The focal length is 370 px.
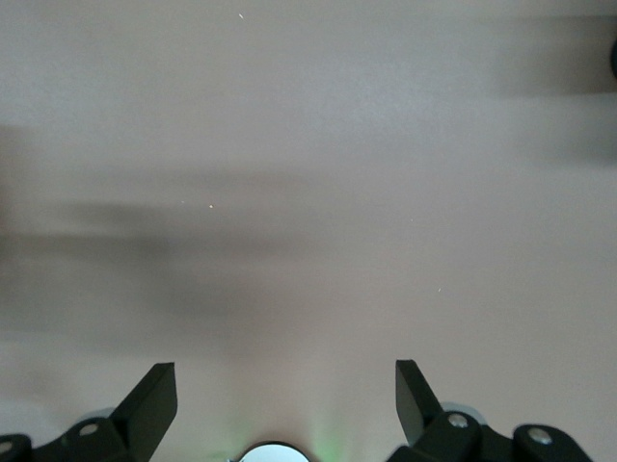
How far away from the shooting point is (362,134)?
1.795ft

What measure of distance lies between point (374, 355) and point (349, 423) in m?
0.151

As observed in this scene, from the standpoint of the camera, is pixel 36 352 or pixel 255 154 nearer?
pixel 255 154

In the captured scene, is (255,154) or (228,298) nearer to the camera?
(255,154)

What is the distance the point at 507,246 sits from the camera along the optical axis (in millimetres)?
585

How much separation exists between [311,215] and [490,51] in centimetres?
34.1

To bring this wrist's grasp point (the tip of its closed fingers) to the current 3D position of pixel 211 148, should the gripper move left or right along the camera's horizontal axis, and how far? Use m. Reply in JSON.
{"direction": "left", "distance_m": 0.138}

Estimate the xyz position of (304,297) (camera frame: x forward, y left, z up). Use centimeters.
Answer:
(62.0, 1.1, -10.9)

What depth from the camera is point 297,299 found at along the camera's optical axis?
62.1cm

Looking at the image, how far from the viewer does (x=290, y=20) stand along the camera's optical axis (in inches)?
20.08

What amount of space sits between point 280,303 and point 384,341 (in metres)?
0.189

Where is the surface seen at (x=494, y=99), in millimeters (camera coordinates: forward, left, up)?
(528, -261, 190)

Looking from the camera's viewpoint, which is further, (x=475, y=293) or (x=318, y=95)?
(x=475, y=293)

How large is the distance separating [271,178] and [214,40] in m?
0.208

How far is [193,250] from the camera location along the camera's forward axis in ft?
1.981

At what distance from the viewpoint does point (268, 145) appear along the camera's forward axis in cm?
55.6

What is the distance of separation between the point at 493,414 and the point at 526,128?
49.9cm

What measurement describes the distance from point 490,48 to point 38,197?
71.5cm

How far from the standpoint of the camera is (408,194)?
0.569 metres

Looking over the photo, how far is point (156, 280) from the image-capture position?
620mm

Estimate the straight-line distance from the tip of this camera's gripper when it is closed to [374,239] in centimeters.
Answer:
44.2

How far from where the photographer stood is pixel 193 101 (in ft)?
1.780

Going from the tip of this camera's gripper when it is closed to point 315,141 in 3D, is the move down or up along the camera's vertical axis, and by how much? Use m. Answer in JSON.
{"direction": "up", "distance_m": 0.194}

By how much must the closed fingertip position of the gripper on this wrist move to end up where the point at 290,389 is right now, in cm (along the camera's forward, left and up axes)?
(50.4, 2.6, -22.3)

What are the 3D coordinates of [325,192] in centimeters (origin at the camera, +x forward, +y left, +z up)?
(57.2, -2.2, 6.1)
